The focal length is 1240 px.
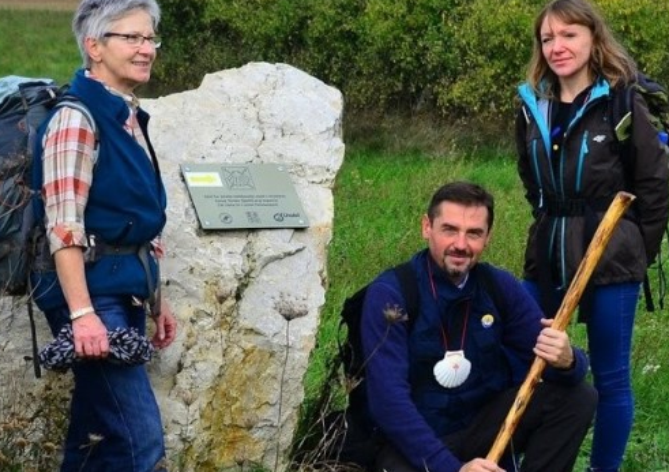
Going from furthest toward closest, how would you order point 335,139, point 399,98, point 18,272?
point 399,98 → point 335,139 → point 18,272

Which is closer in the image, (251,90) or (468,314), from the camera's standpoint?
(468,314)

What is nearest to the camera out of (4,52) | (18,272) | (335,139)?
(18,272)

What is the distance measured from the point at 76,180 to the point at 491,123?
11936 millimetres

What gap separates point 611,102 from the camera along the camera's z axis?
4.76 meters

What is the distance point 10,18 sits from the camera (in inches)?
1505

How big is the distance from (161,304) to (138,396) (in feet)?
1.47

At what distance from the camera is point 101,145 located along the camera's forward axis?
4057 mm

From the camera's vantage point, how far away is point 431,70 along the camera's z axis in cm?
1553

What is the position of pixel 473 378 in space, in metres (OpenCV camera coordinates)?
(0.54, 0.55, 4.76)

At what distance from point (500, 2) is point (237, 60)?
4.65 meters

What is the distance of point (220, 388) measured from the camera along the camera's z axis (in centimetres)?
484

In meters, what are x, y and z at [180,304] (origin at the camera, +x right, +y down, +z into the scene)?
(-0.60, 0.27, 4.83)

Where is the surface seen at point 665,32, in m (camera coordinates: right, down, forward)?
(4.01, -2.47, 14.87)

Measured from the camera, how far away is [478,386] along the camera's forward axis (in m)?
4.78

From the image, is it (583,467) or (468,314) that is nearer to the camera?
(468,314)

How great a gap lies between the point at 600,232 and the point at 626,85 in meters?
0.61

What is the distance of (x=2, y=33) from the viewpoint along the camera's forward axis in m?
33.6

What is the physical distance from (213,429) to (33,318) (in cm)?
89

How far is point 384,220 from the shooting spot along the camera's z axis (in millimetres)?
9985

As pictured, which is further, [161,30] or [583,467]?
[161,30]

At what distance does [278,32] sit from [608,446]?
40.6 ft

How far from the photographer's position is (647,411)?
6.24 m
